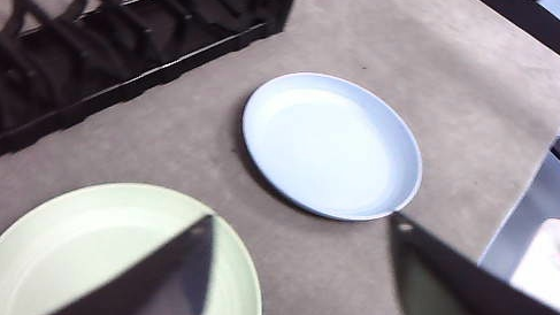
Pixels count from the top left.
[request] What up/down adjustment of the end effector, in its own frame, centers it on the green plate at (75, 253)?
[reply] 165 millimetres down
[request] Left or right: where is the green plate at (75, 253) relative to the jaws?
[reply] left
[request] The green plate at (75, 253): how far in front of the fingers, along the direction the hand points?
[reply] 232 millimetres
